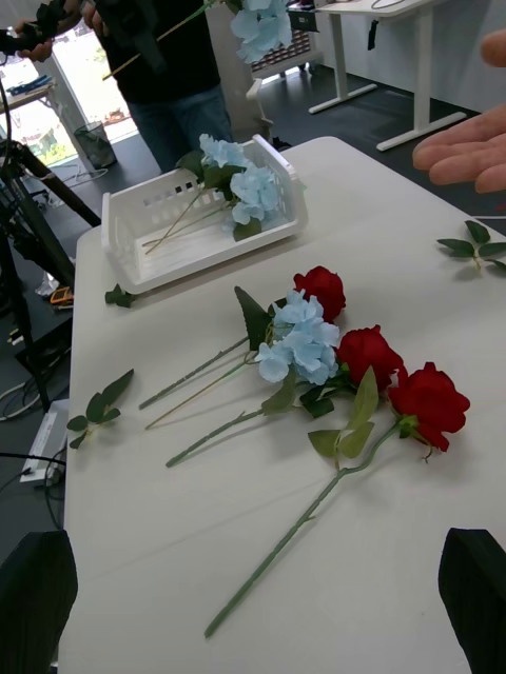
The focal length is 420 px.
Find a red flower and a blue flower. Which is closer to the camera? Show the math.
Red flower: pixel (436, 403), depth ≈ 39.8 cm
Blue flower: pixel (215, 153), depth ≈ 78.7 cm
Depths: 39.8 < 78.7
Closer to the camera: red flower
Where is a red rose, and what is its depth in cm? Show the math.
Pixel: (358, 352)
Opposite edges: (350, 372), (389, 346)
Apparent size = √((389 − 350)² + (372 − 346)²) = 47 px
Physical size ≈ 5.4 cm
Depth = focal length × physical size / apparent size = 420 × 5.4 / 47 = 48.3 cm
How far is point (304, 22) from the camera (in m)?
2.686
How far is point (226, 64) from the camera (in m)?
1.704
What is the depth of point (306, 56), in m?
3.983
